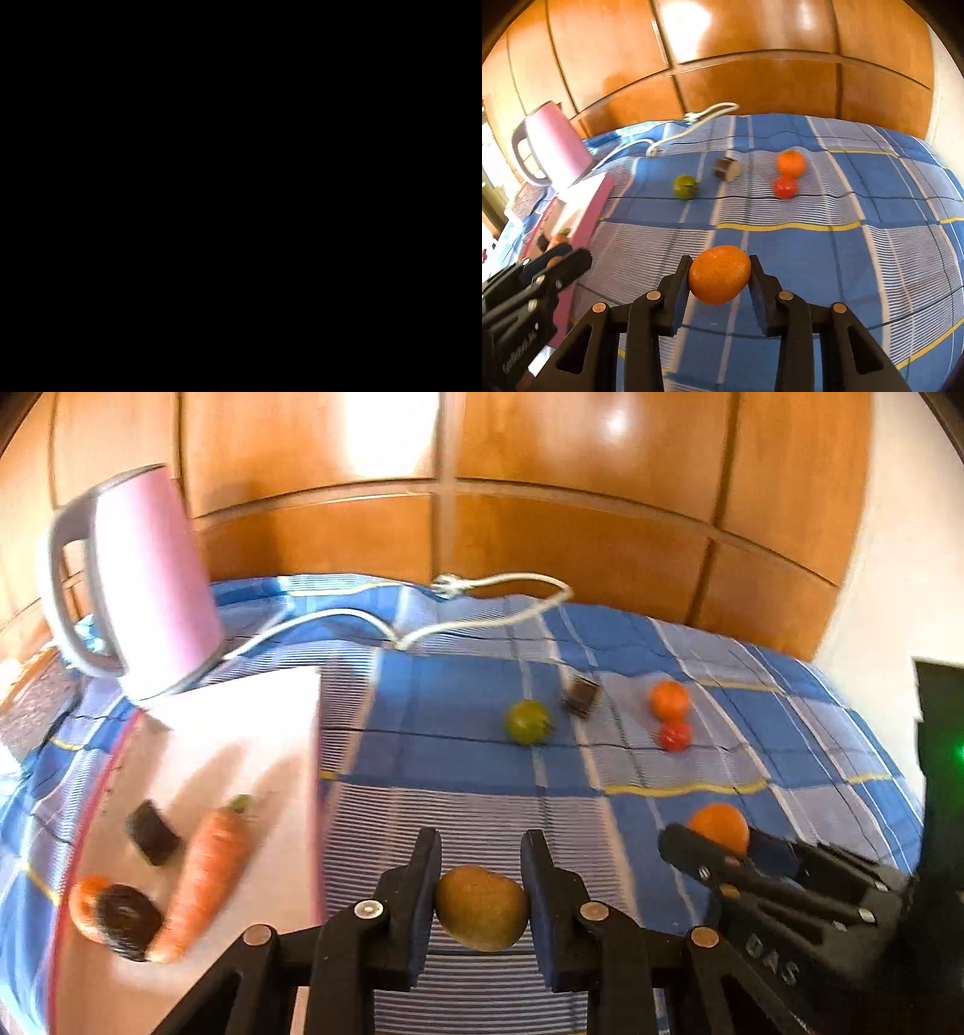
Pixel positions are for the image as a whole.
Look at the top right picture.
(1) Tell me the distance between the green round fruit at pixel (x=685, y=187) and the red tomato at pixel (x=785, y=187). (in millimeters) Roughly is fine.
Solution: Roughly 121mm in a straight line.
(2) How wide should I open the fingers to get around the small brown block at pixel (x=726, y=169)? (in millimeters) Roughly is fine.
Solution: 36mm wide.
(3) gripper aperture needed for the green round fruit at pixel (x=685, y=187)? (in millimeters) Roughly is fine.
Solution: I'd put it at 32mm.
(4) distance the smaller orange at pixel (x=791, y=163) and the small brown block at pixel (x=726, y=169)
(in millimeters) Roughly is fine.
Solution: I'd say 84mm.
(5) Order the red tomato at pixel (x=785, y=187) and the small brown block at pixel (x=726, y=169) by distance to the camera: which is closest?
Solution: Closer: the red tomato
